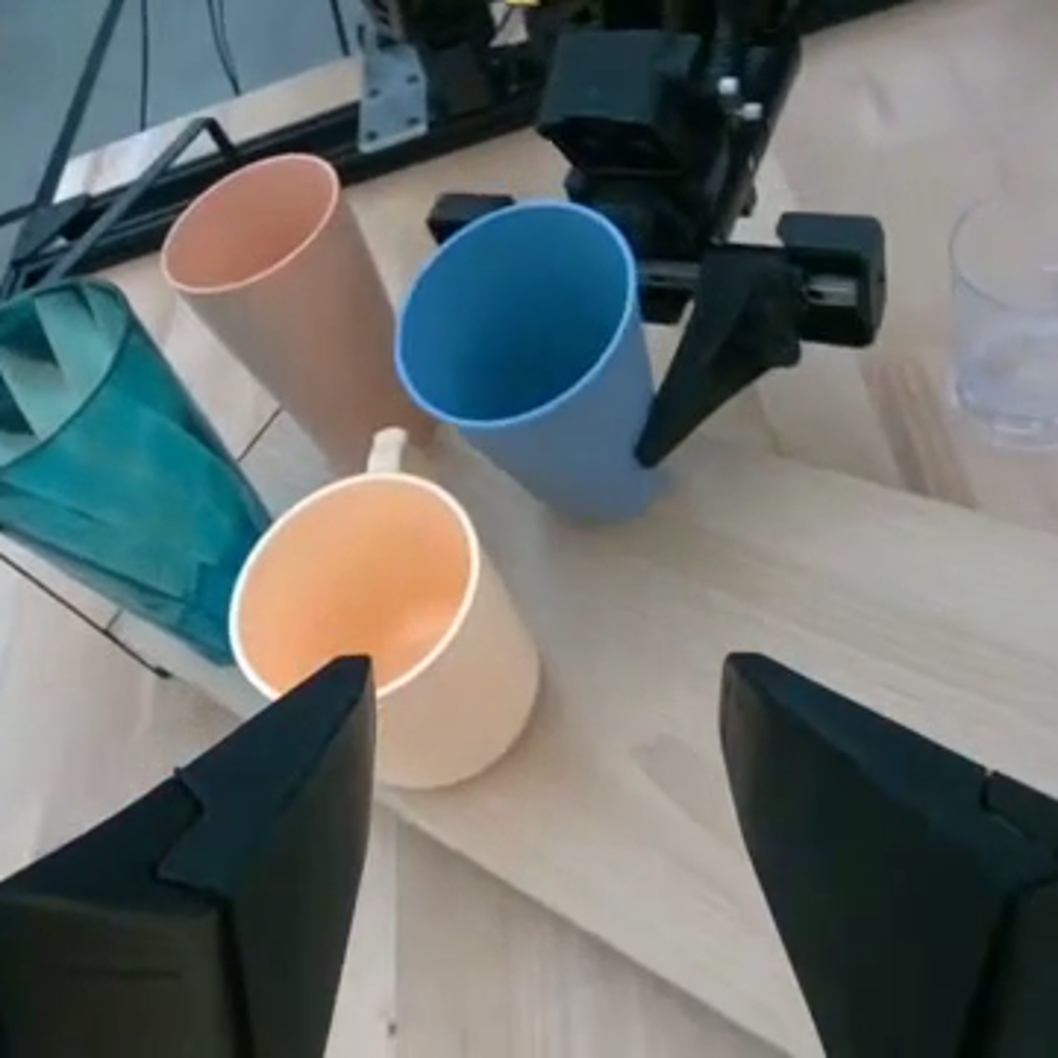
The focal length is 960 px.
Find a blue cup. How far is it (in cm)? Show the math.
Position in the image: (521, 348)
Opposite edges: (502, 209), (541, 501)
Apparent size = √((541 − 502)² + (501 − 209)²) = 295 px
True size ≈ 10.1 cm
Distance from the camera = focal length × true size / apparent size = 960 × 10.1 / 295 = 32.9 cm
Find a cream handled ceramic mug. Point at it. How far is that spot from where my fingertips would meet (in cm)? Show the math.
Where the fingertips would meet: pixel (554, 704), depth ≈ 11.0 cm
Cream handled ceramic mug: pixel (371, 583), depth ≈ 34.4 cm
Ahead = object depth − fingertip depth = 34.4 − 11.0 = 23.4 cm
Right of the fingertips ≈ -4.4 cm
Down from the fingertips ≈ -0.3 cm
Total distance = √(ahead² + right² + down²) = √(23.4² + (-4.4)² + (-0.3)²) = 23.8 cm
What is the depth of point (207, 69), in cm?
286.4
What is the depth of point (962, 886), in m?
0.063
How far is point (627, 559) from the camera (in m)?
0.373
